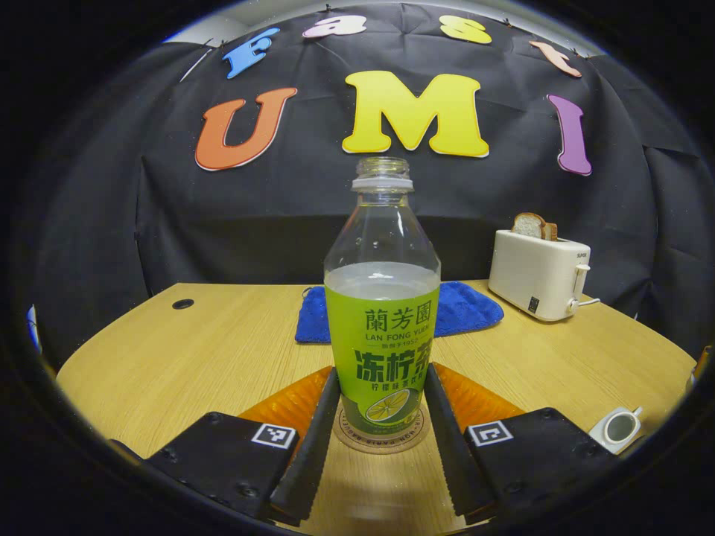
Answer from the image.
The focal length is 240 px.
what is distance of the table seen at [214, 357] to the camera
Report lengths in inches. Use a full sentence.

The table seen at [214, 357] has a depth from the camera of 9.7 inches.

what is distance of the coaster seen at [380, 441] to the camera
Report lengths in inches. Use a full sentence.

The coaster seen at [380, 441] has a depth from the camera of 5.0 inches.

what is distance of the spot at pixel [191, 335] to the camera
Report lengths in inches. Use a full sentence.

The spot at pixel [191, 335] has a depth from the camera of 11.5 inches.

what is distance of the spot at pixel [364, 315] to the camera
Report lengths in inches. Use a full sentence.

The spot at pixel [364, 315] has a depth from the camera of 3.8 inches.

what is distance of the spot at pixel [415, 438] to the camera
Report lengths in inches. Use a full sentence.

The spot at pixel [415, 438] has a depth from the camera of 5.2 inches.

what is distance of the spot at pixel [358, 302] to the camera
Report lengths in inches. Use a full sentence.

The spot at pixel [358, 302] has a depth from the camera of 3.8 inches.

